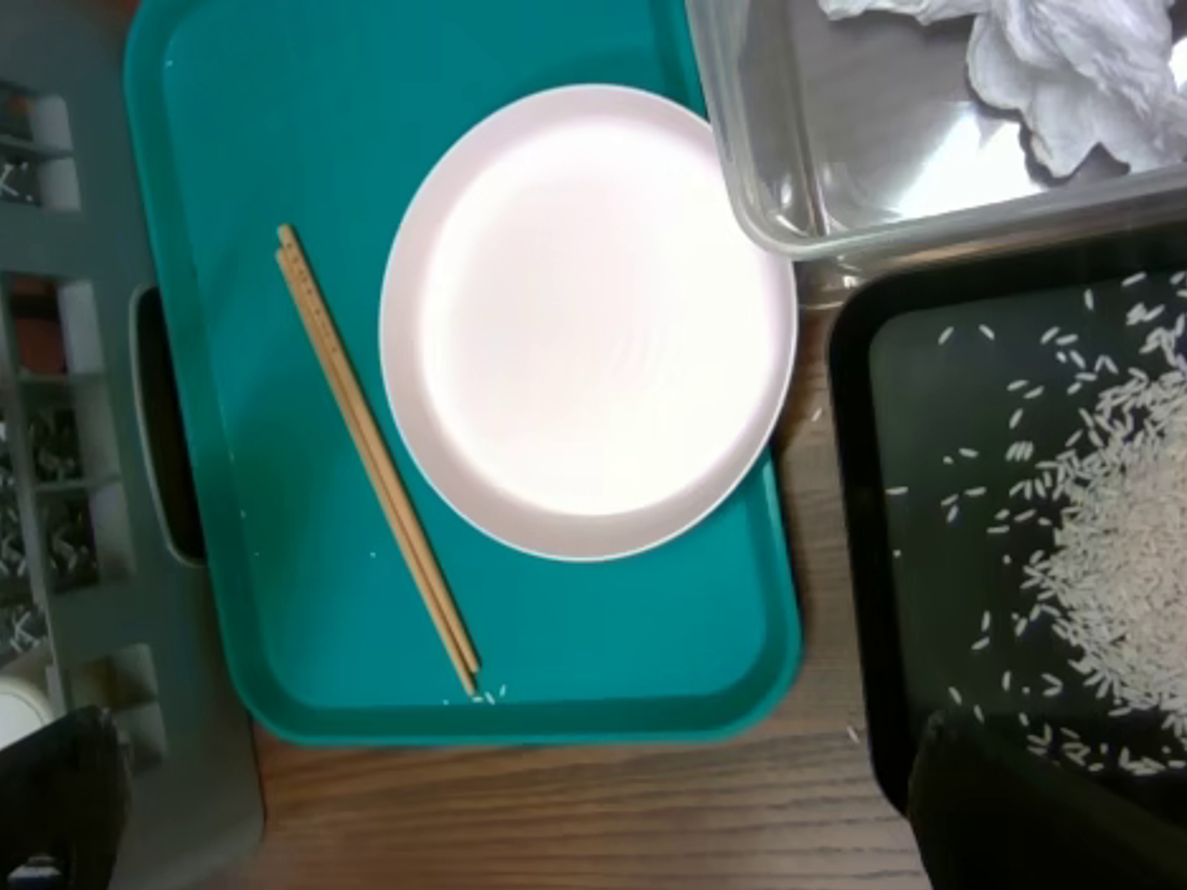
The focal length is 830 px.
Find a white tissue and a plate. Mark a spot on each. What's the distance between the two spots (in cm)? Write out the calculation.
White tissue: at (1066, 54), depth ≈ 22.7 cm
Plate: at (592, 325), depth ≈ 34.8 cm
Offset in the image plane ≈ 13.4 cm
Depth offset = 34.8 - 22.7 = 12.1 cm
Total distance = √(offset in the image plane² + depth offset²) = √(13.4² + 12.1²) = 18.1 cm
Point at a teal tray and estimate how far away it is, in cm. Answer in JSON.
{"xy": [305, 100], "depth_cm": 41.0}
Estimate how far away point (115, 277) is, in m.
0.430
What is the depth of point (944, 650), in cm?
29.4
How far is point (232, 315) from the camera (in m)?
0.444
